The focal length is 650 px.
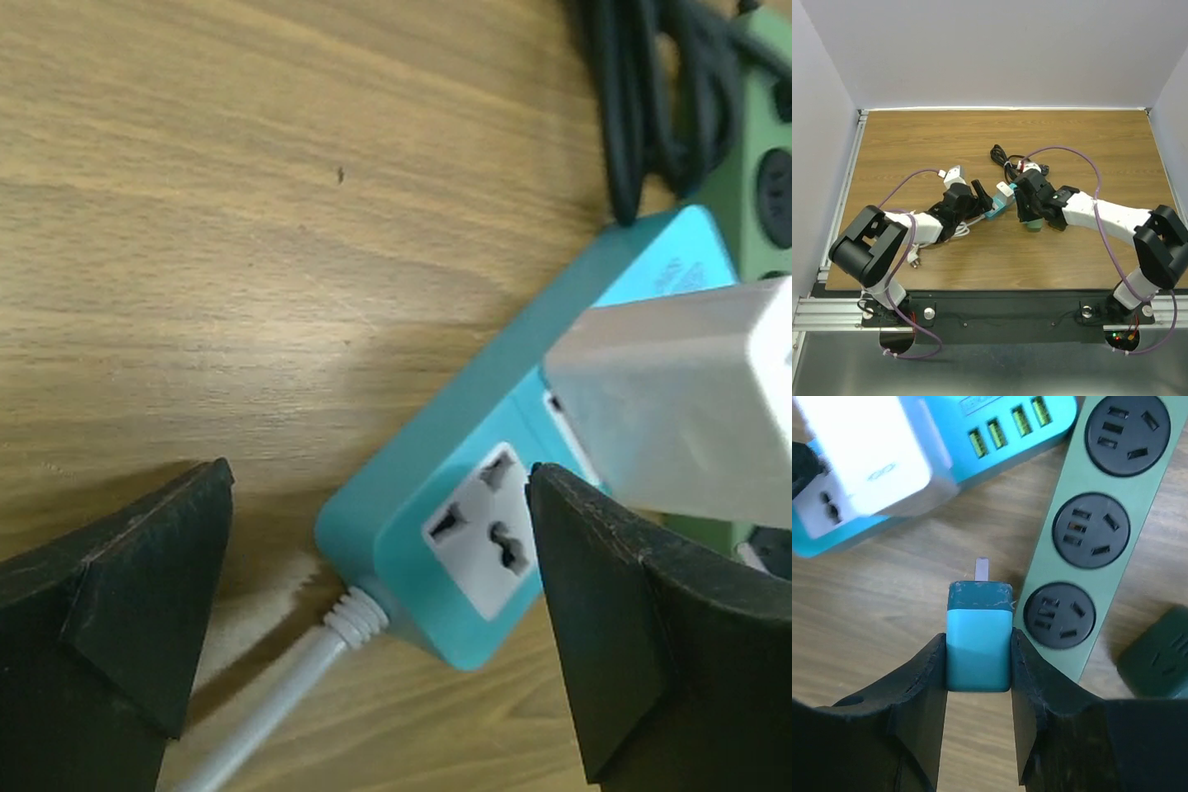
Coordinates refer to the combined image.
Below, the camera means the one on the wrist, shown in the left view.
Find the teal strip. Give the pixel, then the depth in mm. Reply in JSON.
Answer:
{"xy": [487, 425], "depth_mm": 159}

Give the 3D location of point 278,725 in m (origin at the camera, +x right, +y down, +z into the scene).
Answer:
(-0.030, 0.084, 0.163)

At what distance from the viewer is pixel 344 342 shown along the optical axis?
0.173 metres

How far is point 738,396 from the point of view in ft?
0.423

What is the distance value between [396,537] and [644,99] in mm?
160

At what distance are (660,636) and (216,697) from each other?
0.118 metres

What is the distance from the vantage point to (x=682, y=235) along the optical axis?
19.8 centimetres

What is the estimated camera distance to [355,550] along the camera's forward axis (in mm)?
151

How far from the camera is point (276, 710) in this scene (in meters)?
0.148

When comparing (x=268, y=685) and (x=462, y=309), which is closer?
(x=268, y=685)

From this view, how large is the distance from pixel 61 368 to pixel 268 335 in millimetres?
47

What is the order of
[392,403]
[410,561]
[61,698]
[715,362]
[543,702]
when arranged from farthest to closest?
[543,702], [392,403], [410,561], [715,362], [61,698]

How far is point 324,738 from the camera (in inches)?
6.70

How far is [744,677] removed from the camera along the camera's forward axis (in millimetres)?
56

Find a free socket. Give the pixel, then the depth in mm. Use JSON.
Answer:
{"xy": [479, 532], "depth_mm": 159}

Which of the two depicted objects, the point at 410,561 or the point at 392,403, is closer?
the point at 410,561

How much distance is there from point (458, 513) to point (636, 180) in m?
0.124

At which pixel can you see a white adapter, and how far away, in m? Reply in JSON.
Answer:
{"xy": [707, 405], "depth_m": 0.136}

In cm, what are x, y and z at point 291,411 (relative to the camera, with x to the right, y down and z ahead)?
(-2.7, 0.4, 16.5)

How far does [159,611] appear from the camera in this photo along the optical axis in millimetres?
109
